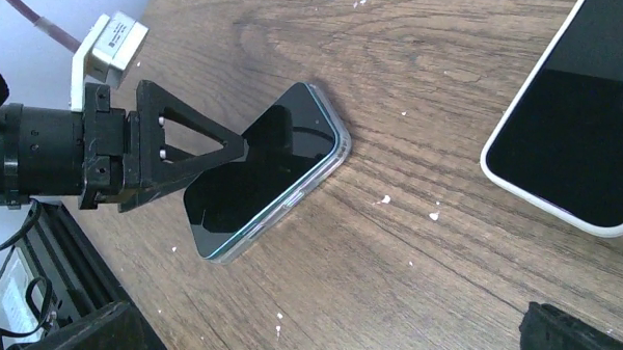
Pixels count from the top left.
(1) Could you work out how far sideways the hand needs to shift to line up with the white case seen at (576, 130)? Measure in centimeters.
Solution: Approximately 11.7cm right.
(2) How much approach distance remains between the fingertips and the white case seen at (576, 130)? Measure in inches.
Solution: Looks like 4.5in.
